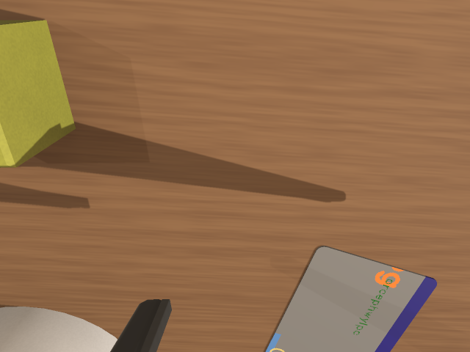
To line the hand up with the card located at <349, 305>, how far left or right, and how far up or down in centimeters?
1.6 right, 4.3 down
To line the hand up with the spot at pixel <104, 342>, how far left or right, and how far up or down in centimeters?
8.8 left, 5.8 down
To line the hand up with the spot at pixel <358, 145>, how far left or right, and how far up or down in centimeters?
1.4 right, 2.9 up
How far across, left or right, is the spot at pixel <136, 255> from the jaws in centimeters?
6.9 left
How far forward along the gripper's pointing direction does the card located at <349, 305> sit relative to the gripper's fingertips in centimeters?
4.3
